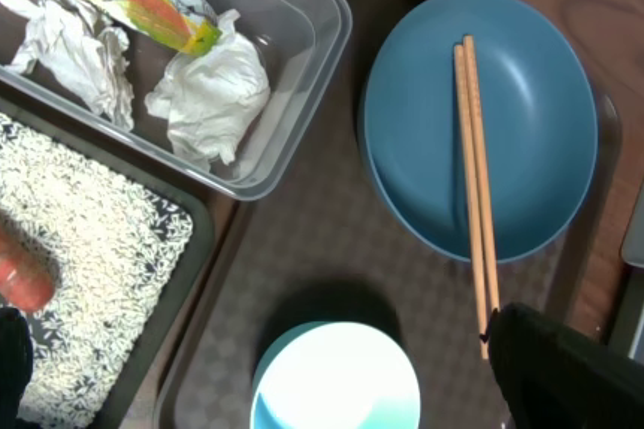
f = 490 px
1. How far must the fingertips go to be at the blue plate @ (540,114)? Tell me briefly.
Approximately 397 millimetres.
2. How far must the fingertips go to be at the light blue cup @ (333,383)? Tell me briefly.
Approximately 300 millimetres.
